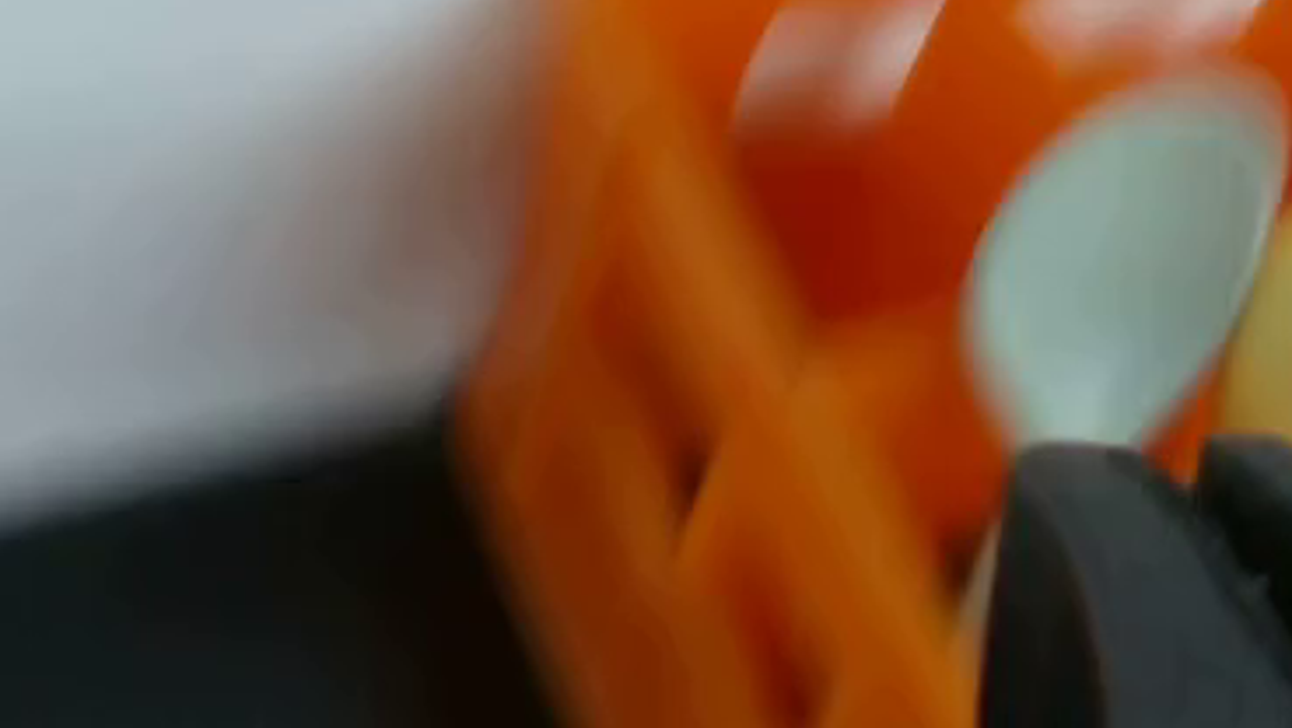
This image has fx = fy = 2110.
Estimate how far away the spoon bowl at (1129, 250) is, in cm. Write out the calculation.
Real span ≈ 3.3 cm
Edge pixels: (994, 210), (1241, 309)
Span in the image = √((1241 - 994)² + (309 - 210)²) = 266 px
Depth = focal length × real span / span in the image = 2110 × 3.3 / 266 = 26.2 cm
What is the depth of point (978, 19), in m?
0.344
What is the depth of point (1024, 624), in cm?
10.7
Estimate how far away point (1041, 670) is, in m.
0.103
